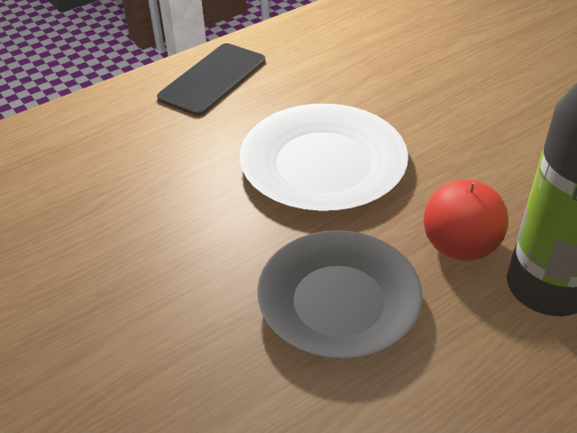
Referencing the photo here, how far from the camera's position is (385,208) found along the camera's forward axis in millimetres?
730

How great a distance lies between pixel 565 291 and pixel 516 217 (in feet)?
0.423

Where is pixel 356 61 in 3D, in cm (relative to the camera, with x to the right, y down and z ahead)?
(8.9, -20.2, 93.0)

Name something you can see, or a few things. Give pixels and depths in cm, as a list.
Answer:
- phone (211, 78): 89.4 cm

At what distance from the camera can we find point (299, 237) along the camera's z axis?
67.7 cm

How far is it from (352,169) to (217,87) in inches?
8.70

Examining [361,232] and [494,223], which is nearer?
[494,223]

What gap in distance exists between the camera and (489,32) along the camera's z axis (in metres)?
0.976

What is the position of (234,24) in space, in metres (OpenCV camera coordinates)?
(-0.196, -0.700, 2.600)

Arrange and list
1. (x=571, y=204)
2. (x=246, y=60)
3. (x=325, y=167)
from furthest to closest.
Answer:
1. (x=246, y=60)
2. (x=325, y=167)
3. (x=571, y=204)

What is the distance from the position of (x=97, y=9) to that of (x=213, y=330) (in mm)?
2357

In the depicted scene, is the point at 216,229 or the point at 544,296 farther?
the point at 216,229

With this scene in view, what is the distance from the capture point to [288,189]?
29.11 inches

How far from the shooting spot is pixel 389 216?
72.2 centimetres

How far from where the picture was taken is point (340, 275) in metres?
0.662

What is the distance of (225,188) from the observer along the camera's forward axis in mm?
757

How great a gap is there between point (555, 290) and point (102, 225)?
0.435 m

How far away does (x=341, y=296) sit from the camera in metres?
0.644
